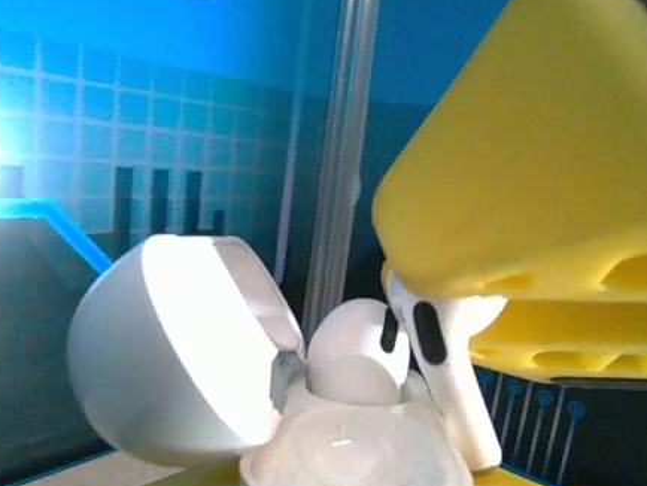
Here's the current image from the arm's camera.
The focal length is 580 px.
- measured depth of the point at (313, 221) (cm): 81.4
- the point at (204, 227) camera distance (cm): 67.7
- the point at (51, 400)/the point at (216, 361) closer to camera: point at (216, 361)
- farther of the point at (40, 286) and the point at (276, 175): point at (276, 175)
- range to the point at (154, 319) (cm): 6.4
